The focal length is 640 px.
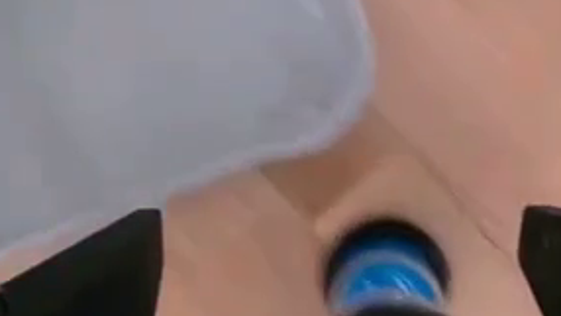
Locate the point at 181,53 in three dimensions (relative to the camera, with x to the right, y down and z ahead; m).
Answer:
(-0.037, -0.039, 0.237)

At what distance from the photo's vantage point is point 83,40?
24.2 cm

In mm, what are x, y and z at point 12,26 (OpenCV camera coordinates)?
(-103, -51, 245)

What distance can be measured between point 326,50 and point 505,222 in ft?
0.293

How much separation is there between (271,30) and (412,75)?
5.4 cm

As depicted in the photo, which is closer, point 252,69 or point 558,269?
point 558,269

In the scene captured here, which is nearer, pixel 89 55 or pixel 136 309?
pixel 136 309

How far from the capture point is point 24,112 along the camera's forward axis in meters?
0.249

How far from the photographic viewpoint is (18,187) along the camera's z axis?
9.97 inches

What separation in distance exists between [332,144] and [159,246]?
0.434 ft

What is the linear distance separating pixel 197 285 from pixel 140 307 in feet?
0.509

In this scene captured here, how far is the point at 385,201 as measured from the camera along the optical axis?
0.767ft

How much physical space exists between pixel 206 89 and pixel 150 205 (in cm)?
5.0

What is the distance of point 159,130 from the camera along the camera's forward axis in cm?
24.2

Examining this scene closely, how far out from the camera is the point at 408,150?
0.755ft

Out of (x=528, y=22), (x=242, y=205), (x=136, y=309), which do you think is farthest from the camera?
(x=242, y=205)

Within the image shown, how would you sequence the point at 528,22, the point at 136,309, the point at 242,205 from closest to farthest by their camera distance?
the point at 136,309 < the point at 528,22 < the point at 242,205

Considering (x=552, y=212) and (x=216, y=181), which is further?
(x=216, y=181)

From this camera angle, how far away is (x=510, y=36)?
220 millimetres

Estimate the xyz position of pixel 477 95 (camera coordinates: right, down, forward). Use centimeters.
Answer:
(7.0, -2.2, 22.4)

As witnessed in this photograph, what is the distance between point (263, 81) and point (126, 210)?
7.3 centimetres

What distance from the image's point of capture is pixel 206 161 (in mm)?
241

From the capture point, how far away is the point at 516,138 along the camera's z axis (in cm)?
22.4
